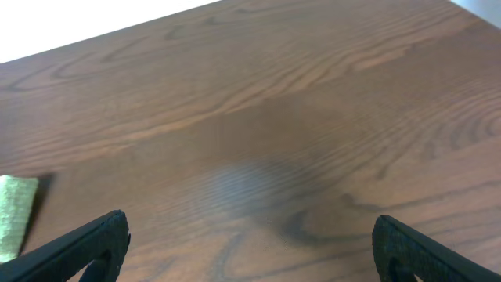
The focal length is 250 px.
1. How much left-right adjustment before the fingers are lined up with the yellow cloth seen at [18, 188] (metres)?
0.285 left
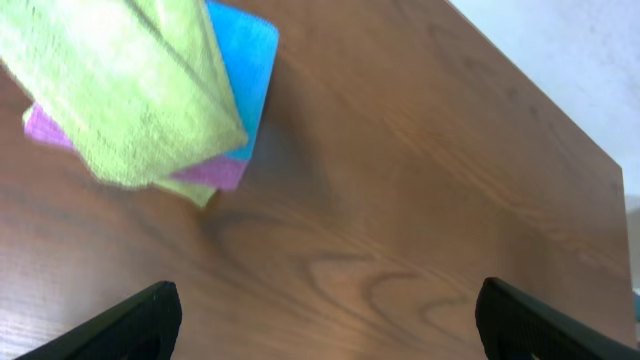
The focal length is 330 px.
2. How much left-right adjustment before the fingers are lined up with the light-green microfibre cloth seen at [114, 60] (metres)?
0.133 left
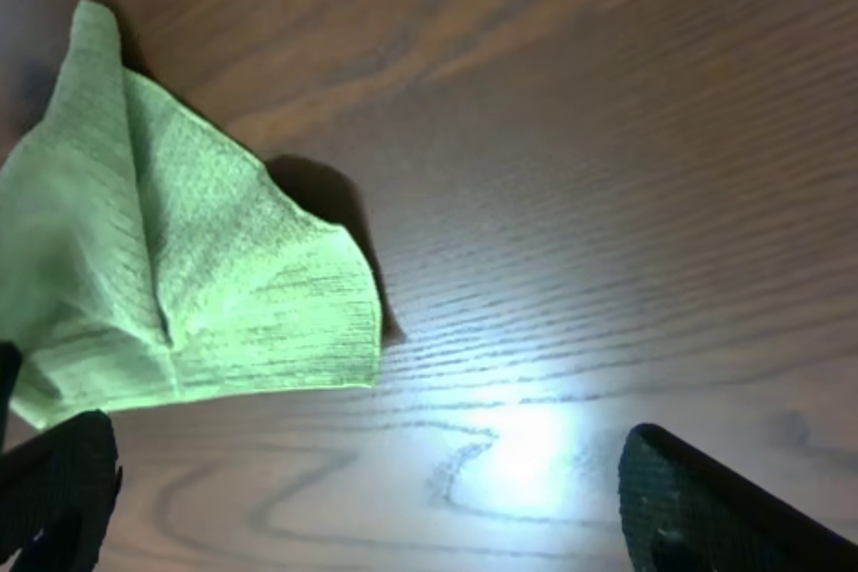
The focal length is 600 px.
3. How much left-right adjustment before the fingers are lined up with the cloth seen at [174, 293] (metres)?
0.114 left
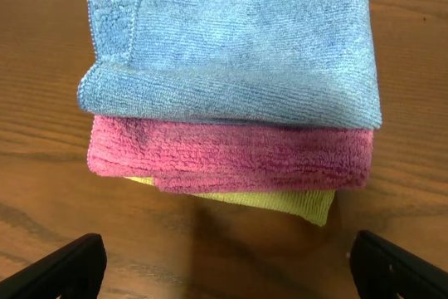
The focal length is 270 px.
4. How much left-right adjustment before the fingers are lined up with the pink-magenta cloth seen at [201, 158] (metres)?
0.011 left
